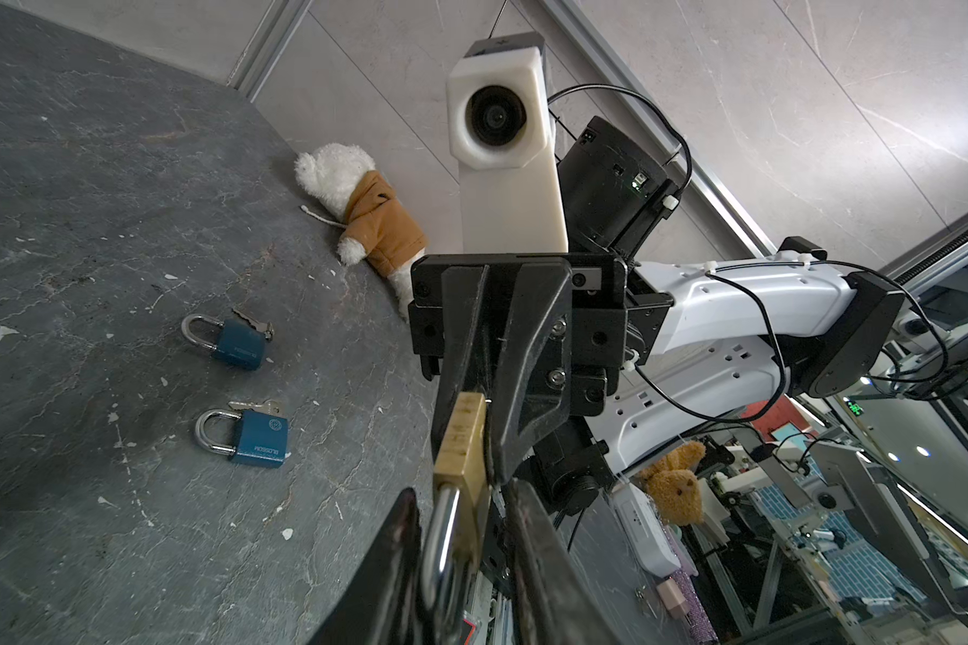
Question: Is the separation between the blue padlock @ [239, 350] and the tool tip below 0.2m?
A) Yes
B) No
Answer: B

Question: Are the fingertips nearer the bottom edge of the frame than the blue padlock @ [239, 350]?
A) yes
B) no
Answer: A

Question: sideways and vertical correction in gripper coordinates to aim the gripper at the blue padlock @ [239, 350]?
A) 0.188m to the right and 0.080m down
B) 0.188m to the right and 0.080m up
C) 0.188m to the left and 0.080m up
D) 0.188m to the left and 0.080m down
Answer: D

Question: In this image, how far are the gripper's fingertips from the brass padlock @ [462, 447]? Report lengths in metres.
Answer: 0.019m

